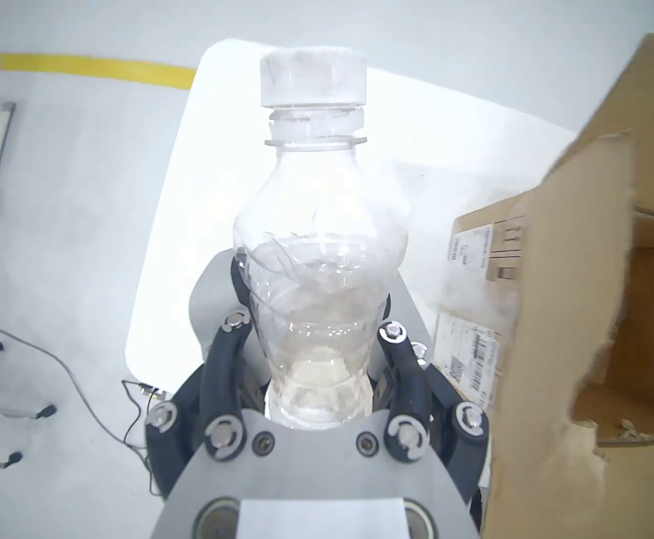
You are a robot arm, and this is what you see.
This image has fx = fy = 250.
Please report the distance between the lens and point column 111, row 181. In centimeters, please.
99.8
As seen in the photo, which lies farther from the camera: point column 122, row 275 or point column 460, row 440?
point column 122, row 275
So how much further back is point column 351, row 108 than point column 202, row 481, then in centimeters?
2.8
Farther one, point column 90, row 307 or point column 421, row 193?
point column 90, row 307
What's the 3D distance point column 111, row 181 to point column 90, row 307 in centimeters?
56.0
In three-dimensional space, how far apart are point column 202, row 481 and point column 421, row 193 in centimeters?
40.1
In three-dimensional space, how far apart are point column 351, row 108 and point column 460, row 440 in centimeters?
10.4
